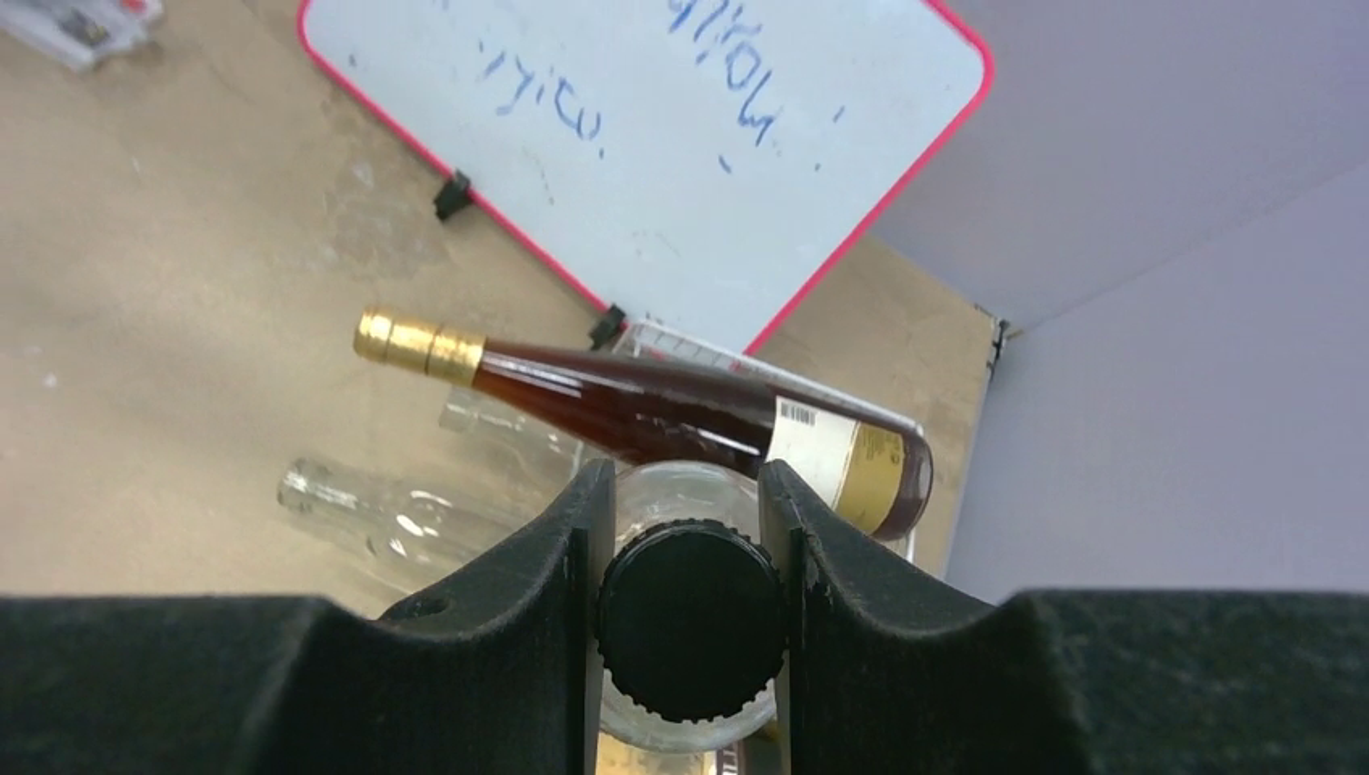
Q1. Imagine showing someone this image flipped left-to-right; which object would they see farther right, the gold foil cap seen at 410,343 or the black screw cap seen at 691,596?
A1. The gold foil cap.

Q2. Which direction, right or left, is a sideways-moving arm going if it passes over the gold foil cap seen at 410,343 before the amber Montalvo Wilmot bottle seen at 657,410?
A2. Right.

Q3. After mirroring the image left-to-right, which would appear higher, the amber Montalvo Wilmot bottle seen at 657,410 or the black screw cap seen at 691,596?
A3. The amber Montalvo Wilmot bottle.

Q4. A rangefinder aimed at the black screw cap seen at 691,596 accidentally measured the amber Montalvo Wilmot bottle seen at 657,410 instead. Is the resulting reading for the black screw cap seen at 691,596 too low or too high?
A4. Too high.

Q5. If the picture were flipped upside down, would the black screw cap seen at 691,596 be above the amber Montalvo Wilmot bottle seen at 657,410?
A5. Yes.

